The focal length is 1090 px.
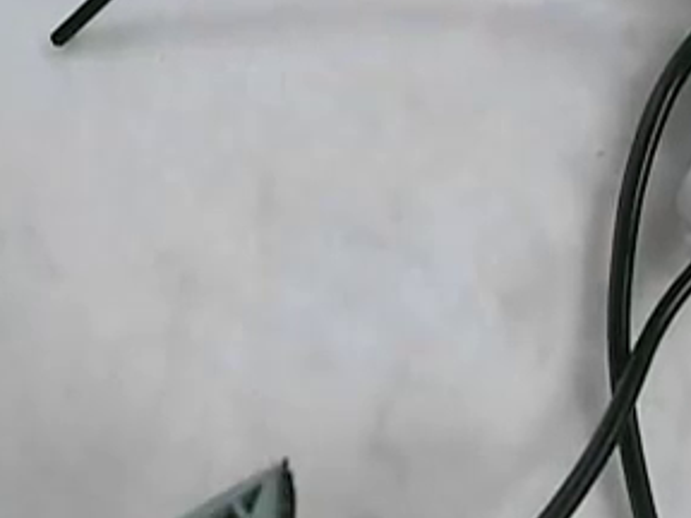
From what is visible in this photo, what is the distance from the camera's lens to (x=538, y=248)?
6.83 inches

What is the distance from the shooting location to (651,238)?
17.2 centimetres

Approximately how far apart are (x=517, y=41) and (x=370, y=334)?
0.056 m

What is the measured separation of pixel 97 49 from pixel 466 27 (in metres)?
0.066

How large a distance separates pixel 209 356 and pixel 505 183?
5.5 centimetres

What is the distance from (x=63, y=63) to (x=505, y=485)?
0.352 feet

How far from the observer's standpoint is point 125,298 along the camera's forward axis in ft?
0.595

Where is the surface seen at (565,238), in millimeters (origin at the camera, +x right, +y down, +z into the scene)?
(35, -3, 174)

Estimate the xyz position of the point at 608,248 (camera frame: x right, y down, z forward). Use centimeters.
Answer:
(4.1, -0.2, 17.2)

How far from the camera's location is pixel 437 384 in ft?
0.555

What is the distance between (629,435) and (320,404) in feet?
0.154

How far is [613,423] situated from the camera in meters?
0.156

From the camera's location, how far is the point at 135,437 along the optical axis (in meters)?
0.174

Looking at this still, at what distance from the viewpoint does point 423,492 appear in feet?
0.538

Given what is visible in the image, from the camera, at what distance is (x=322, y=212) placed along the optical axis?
181 mm

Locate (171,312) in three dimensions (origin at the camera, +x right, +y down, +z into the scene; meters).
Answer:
(-0.029, 0.009, 0.179)

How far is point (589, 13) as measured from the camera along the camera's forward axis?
0.184 metres

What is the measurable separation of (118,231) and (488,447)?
2.83 inches
